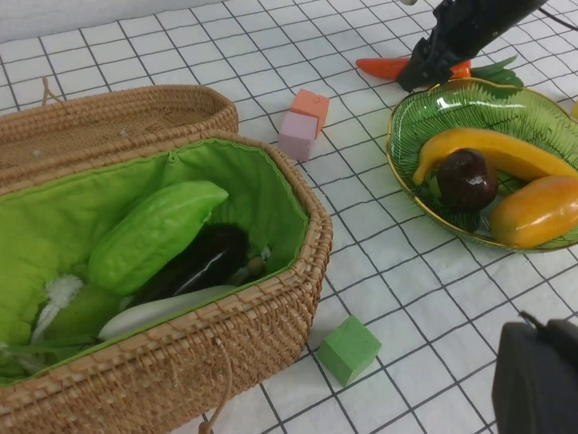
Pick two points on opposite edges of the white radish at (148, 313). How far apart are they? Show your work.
Physical size ≈ 9.5 cm
Endpoints: (100, 331), (224, 285)
Apparent size = √((224 - 100)² + (331 - 285)²) = 132 px
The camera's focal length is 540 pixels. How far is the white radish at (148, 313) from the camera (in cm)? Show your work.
Distance = focal length × physical size / apparent size = 540 × 9.5 / 132 = 38.9 cm
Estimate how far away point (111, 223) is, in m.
0.433
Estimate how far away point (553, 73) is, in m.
0.777
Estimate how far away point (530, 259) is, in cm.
55.7
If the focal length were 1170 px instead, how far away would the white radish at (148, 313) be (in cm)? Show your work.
Distance = focal length × physical size / apparent size = 1170 × 9.5 / 132 = 84.2 cm
